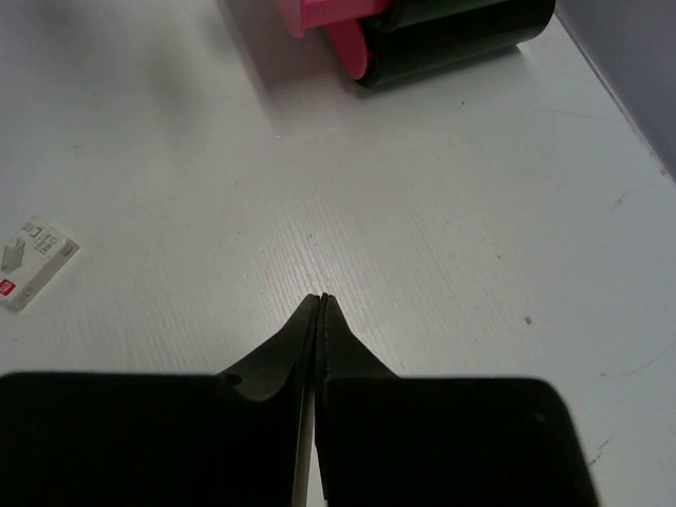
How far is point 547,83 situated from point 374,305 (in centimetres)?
30.2

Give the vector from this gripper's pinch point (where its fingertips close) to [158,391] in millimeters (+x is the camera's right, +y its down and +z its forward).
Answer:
(-8, -6, -117)

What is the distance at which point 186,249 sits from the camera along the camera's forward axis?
0.301m

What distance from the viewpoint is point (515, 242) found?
1.152 ft

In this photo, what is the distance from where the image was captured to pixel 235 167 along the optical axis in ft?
1.074

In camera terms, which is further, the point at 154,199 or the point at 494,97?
the point at 494,97

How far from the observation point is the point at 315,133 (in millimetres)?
350

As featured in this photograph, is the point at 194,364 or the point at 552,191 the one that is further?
the point at 552,191

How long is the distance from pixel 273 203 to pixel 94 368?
0.167 meters

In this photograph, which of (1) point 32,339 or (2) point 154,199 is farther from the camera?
(2) point 154,199

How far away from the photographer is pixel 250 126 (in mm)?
342

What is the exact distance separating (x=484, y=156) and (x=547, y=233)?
0.289 feet

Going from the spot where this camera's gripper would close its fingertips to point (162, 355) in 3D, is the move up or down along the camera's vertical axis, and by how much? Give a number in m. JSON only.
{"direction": "down", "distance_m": 0.047}

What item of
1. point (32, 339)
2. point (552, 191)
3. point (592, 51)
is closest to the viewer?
point (32, 339)

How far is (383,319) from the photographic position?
0.310 metres

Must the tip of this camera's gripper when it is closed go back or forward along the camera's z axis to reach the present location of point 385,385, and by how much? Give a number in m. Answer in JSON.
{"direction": "back", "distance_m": 0.116}

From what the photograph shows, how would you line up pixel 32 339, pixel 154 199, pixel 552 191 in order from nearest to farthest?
pixel 32 339, pixel 154 199, pixel 552 191

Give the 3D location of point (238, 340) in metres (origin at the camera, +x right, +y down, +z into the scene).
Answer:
(-0.070, 0.056, 0.287)

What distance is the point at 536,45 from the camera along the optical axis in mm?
431

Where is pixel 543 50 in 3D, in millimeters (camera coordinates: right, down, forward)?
(216, -221, 431)

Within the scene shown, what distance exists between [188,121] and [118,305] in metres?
0.155

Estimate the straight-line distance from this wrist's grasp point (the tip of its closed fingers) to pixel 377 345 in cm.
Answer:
16.4

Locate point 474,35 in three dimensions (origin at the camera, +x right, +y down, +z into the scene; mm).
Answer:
(120, -197, 360)

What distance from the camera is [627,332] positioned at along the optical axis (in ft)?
1.126

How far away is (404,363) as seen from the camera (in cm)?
30.2

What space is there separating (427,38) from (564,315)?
0.255 m

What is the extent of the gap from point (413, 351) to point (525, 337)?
0.310 ft
